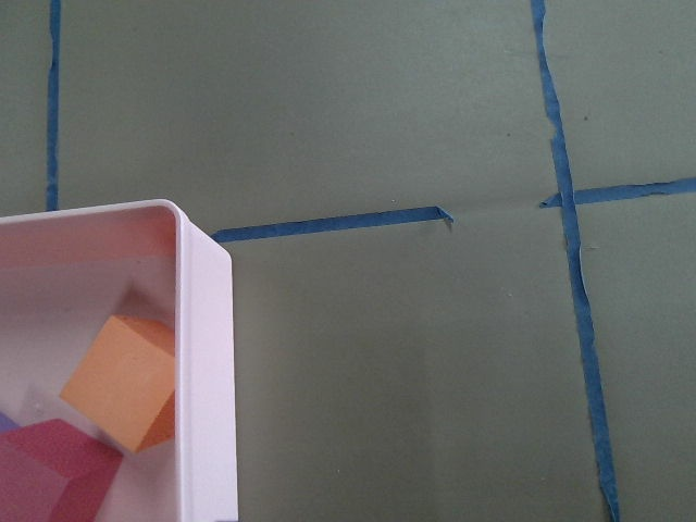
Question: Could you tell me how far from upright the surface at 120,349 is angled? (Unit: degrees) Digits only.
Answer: 90

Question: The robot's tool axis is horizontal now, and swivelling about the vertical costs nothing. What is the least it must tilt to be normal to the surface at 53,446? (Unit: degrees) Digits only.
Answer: 1

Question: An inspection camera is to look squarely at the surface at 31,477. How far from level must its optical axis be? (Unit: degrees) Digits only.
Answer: 88

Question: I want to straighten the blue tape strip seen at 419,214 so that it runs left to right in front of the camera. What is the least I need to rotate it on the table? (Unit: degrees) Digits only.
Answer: 4

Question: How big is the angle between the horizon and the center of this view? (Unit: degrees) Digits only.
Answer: 79

